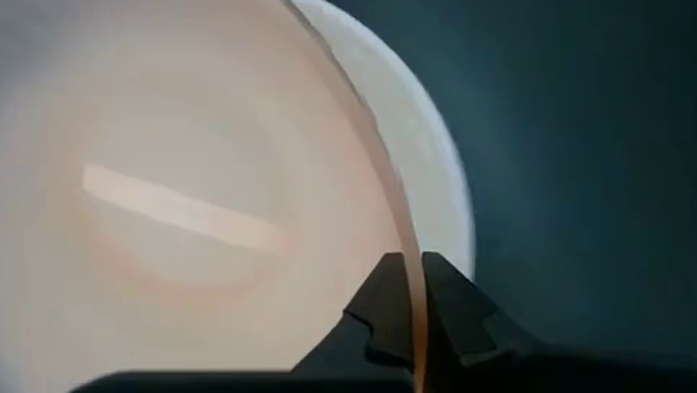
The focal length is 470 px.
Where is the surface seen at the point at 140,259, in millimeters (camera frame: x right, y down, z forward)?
(-74, 22, 166)

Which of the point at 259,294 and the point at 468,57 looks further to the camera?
the point at 468,57

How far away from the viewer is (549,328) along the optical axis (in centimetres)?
24.3

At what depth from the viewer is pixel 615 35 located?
0.246m

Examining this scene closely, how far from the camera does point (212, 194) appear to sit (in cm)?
15.9

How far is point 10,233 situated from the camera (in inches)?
6.36

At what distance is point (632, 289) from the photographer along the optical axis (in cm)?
23.8

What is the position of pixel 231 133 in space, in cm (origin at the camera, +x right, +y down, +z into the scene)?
(-3.9, -2.1, 15.5)

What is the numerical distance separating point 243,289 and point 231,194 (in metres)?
0.033

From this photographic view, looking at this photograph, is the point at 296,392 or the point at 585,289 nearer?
the point at 296,392

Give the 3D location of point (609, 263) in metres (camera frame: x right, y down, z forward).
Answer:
(0.136, 0.035, 0.242)

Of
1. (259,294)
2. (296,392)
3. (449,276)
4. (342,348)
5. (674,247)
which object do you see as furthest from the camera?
(674,247)

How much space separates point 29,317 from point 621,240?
26.6 centimetres

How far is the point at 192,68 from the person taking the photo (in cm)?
15.1

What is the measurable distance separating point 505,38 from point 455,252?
137mm

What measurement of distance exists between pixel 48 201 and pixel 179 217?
4.8 centimetres

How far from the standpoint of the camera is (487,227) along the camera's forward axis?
0.253m

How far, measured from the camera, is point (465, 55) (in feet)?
0.849

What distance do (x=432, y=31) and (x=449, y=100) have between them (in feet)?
0.134

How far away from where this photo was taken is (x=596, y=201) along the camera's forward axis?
0.245m

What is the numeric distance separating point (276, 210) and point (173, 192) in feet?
0.122

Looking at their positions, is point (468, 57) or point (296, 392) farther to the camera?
point (468, 57)

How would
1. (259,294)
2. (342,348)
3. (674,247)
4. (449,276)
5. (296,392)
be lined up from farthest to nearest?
(674,247), (259,294), (449,276), (342,348), (296,392)
